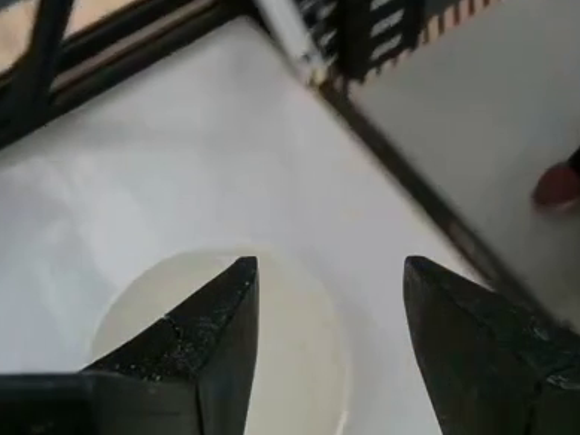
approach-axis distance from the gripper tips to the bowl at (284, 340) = 0.179 meters
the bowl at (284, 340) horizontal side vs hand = left
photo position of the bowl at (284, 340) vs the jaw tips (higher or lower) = lower
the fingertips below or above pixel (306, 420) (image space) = above
